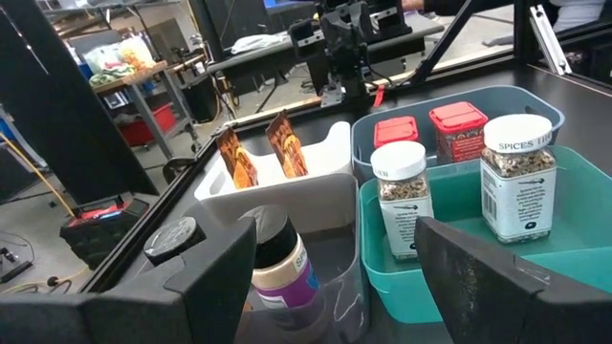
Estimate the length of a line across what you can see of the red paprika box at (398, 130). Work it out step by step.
Actual size ~ 4.8 cm
Edges: (374, 135), (416, 127)
Size in pixels = sqrt((416 - 374)**2 + (135 - 127)**2) = 43 px
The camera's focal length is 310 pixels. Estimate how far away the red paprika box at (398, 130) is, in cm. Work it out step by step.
Distance from the camera = focal length * actual size / size in pixels = 310 * 4.8 / 43 = 34.6 cm
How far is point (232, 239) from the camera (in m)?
0.085
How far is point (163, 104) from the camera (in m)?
3.227
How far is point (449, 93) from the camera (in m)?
0.621
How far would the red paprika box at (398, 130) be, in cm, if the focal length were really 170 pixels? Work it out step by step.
Distance from the camera = focal length * actual size / size in pixels = 170 * 4.8 / 43 = 19.0 cm
